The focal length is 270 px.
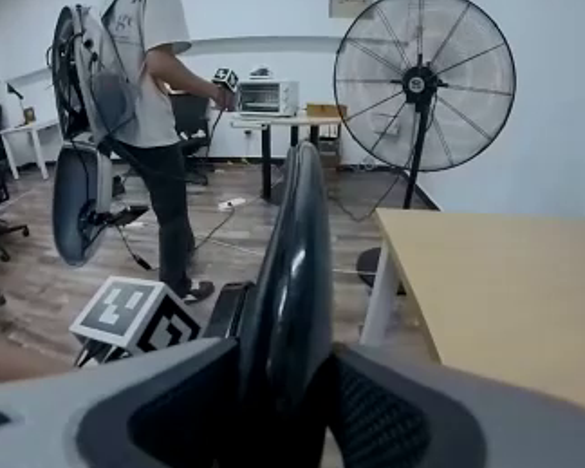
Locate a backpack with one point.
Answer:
[100,84]

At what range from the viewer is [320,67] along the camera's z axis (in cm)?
272.2

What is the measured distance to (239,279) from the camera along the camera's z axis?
1554mm

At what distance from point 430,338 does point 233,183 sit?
2.66 metres

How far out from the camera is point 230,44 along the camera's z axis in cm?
261.4

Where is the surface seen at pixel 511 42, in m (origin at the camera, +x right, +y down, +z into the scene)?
(1.313, -1.100, 1.146)

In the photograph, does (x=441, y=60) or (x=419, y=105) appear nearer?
(x=441, y=60)

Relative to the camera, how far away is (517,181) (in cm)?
130.3

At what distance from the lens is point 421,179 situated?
2.61 metres

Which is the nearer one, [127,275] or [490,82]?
[490,82]

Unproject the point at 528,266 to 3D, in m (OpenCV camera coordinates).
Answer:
(0.479, 0.073, 0.461)

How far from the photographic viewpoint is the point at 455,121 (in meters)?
1.02

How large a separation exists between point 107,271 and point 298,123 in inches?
64.23

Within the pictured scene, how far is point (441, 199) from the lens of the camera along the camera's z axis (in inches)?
87.55

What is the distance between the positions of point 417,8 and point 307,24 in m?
2.10

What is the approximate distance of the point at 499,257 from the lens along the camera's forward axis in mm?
488

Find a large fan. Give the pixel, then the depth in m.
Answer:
[425, 85], 0.975 m

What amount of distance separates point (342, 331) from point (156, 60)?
1.37 meters

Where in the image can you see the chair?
[286,295]

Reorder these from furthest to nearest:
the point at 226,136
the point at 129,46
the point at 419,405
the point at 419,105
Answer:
the point at 226,136, the point at 419,105, the point at 129,46, the point at 419,405
